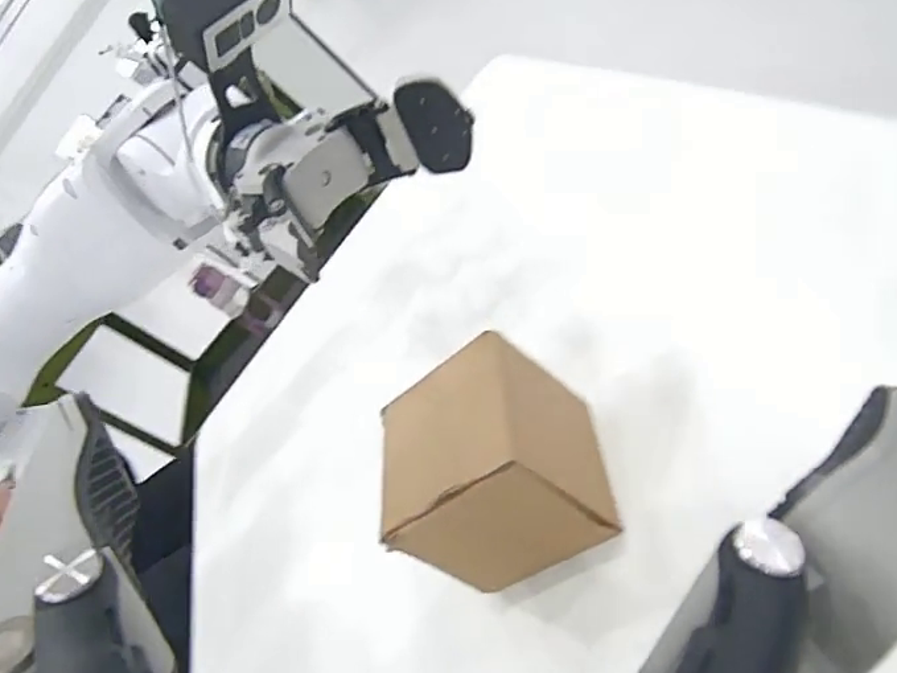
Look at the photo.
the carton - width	12 cm.
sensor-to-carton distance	26 cm.
